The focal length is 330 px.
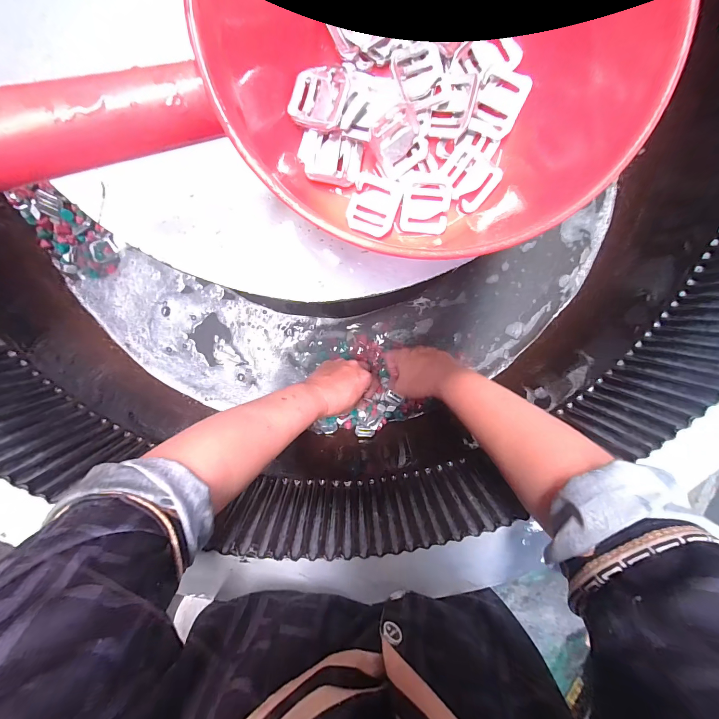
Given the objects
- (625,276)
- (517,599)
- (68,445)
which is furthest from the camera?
(625,276)

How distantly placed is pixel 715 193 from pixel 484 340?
28.7 cm

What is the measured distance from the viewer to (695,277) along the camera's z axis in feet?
1.147

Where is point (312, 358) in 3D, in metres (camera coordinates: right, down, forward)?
(-0.071, -0.001, 0.485)

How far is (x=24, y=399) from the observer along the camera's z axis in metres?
0.325

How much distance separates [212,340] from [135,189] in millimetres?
284

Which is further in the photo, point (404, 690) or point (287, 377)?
point (287, 377)

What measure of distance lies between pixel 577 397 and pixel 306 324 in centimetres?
35.6

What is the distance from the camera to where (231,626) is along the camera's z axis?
19.8cm

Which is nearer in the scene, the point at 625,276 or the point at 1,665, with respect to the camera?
the point at 1,665

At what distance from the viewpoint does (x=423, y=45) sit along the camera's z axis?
18.9 centimetres

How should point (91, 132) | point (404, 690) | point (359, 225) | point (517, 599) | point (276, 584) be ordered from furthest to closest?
point (517, 599)
point (276, 584)
point (359, 225)
point (404, 690)
point (91, 132)

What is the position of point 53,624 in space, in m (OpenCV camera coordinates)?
(-0.126, 0.110, 0.135)

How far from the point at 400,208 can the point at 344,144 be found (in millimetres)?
50

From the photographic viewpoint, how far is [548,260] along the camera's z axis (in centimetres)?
47.1

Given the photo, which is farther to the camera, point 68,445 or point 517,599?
point 517,599

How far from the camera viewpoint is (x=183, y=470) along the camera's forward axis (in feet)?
0.737

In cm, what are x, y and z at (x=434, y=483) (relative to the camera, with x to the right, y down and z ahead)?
(8.4, 13.9, 36.3)

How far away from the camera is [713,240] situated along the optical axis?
0.347 meters

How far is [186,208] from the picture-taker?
0.703ft

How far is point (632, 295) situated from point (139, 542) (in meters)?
0.550

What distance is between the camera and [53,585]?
14.6 cm

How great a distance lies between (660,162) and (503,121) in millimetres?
376
